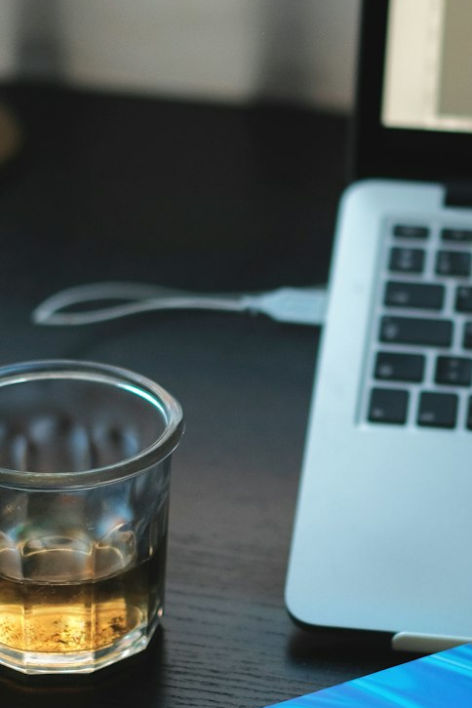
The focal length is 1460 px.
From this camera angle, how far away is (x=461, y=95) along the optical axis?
746 millimetres

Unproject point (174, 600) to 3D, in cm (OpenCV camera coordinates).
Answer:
(-3, 10, 62)

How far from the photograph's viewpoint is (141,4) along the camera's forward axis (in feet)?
3.49

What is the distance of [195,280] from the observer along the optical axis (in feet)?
2.84

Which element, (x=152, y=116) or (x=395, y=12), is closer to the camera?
(x=395, y=12)

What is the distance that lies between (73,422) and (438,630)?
18cm

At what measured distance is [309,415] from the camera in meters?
0.72

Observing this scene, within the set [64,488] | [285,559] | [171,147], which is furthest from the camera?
[171,147]

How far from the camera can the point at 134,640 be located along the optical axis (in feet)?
1.90

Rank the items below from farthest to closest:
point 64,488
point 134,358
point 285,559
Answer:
point 134,358
point 285,559
point 64,488

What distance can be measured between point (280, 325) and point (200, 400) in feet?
0.29

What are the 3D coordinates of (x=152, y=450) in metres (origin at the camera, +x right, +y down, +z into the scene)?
(-0.03, 0.04, 0.55)

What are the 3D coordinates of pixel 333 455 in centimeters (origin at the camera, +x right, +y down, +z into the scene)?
(4, 4, 64)

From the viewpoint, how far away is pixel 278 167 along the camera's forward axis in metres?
1.01

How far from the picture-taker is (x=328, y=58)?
1.06m

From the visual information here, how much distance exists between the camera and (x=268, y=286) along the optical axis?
86 centimetres

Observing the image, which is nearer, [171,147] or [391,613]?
[391,613]

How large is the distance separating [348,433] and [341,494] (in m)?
0.03

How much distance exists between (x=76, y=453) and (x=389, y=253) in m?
0.19

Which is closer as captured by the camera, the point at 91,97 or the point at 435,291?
the point at 435,291

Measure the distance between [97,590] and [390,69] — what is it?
1.07 feet

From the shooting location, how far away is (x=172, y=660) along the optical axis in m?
0.59

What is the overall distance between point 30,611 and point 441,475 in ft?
0.60
